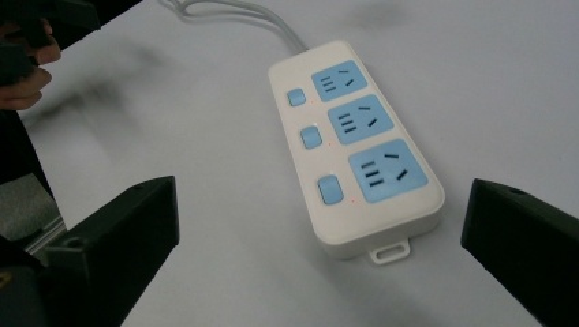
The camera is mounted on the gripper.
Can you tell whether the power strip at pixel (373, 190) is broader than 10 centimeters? no
